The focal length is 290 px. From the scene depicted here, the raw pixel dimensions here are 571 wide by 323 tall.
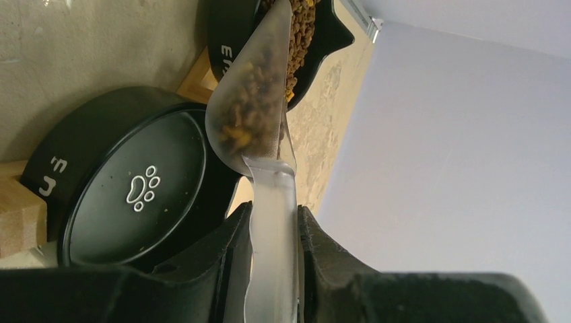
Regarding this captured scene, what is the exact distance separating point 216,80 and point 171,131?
59mm

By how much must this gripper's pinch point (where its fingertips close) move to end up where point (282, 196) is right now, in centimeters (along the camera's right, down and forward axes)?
(0.5, -1.0, -2.1)

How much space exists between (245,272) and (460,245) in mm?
708

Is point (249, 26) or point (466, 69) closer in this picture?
point (249, 26)

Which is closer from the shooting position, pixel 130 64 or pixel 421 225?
pixel 130 64

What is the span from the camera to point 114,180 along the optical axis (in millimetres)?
166

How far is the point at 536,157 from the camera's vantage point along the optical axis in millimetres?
598

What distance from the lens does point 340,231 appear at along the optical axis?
77.7 cm

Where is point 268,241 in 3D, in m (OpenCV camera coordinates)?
(-0.009, 0.031, 0.118)

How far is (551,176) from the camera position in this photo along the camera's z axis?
59.2 cm

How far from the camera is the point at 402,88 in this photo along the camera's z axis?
674mm

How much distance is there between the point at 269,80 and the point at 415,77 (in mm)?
624

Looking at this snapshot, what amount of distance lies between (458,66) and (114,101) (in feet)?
2.280

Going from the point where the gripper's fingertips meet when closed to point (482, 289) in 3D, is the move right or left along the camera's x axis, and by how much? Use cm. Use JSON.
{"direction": "right", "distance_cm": 2.9}

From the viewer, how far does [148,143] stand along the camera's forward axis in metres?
0.177

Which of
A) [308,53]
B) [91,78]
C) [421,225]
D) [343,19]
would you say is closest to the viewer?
[91,78]

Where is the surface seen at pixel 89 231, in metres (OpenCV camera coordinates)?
(-0.114, 0.038, 0.163)

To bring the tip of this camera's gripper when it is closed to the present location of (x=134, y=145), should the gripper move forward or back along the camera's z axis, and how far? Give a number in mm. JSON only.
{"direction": "forward", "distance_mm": 20}

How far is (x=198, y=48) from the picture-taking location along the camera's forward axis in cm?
21.5

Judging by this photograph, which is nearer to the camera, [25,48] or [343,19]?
[25,48]

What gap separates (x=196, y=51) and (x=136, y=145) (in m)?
0.088

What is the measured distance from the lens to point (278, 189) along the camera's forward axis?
0.129 metres

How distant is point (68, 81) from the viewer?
0.149m

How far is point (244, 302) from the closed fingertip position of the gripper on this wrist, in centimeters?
4.8

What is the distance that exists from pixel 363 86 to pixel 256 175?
624 mm

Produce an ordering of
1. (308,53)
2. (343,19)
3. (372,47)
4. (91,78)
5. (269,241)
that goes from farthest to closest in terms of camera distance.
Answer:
(372,47)
(343,19)
(308,53)
(91,78)
(269,241)

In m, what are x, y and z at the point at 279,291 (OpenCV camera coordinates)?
(-0.004, 0.048, 0.110)
